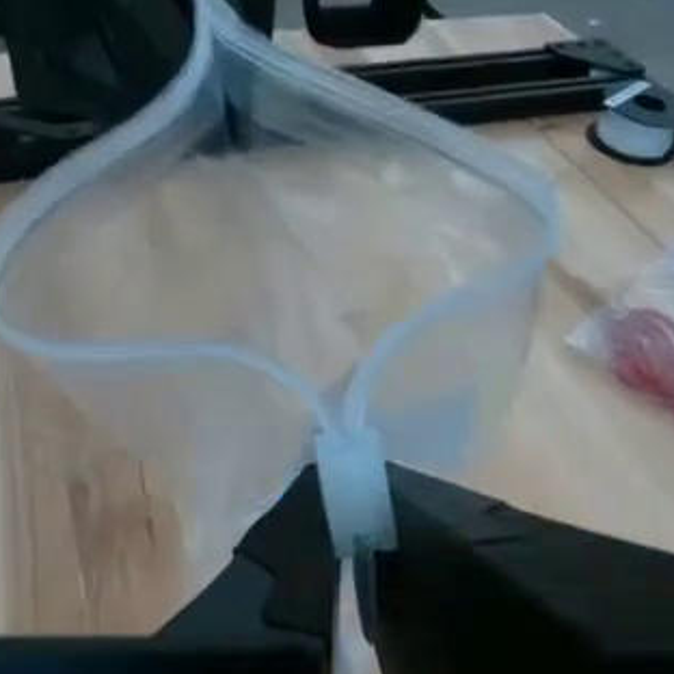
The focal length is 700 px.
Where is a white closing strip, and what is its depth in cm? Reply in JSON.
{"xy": [355, 484], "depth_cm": 9.2}
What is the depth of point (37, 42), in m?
0.174
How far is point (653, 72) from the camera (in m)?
2.333
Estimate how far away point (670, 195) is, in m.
0.501
